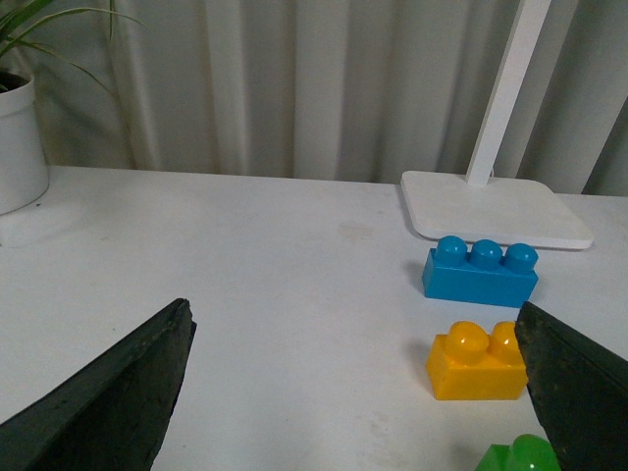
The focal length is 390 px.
<question>How far off is the blue brick at (481, 274) from whoever took this picture? Use a full sentence.</question>
<answer>Relative to the camera, the blue brick at (481, 274) sits at a depth of 37 cm.</answer>
<question>Estimate the real-world distance between the white plant pot at (20, 142) and the blue brick at (481, 274). Use a full sentence.</question>
<answer>In the real scene, the white plant pot at (20, 142) and the blue brick at (481, 274) are separated by 55 cm, point to point.</answer>
<question>The pale curtain at (295, 88) is how far from the camera? Use a full sentence.</question>
<answer>The pale curtain at (295, 88) has a depth from the camera of 60 cm.</answer>
